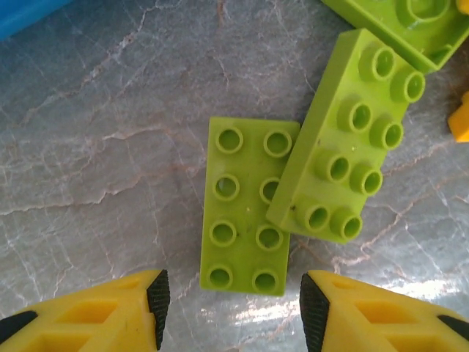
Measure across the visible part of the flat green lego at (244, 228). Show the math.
Real size ≈ 6.2 cm
Edges: (239, 292), (255, 118)
Size in pixels = sqrt((255 - 239)^2 + (292 - 118)^2) = 175 px
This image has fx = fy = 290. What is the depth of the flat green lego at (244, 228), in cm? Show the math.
Distance from the camera = focal length * real size / size in pixels = 290 * 6.2 / 175 = 10.3 cm
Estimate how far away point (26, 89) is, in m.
0.113
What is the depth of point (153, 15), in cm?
10.7
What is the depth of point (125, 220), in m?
0.116
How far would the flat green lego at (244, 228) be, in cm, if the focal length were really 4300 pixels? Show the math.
Distance from the camera = focal length * real size / size in pixels = 4300 * 6.2 / 175 = 152.3 cm
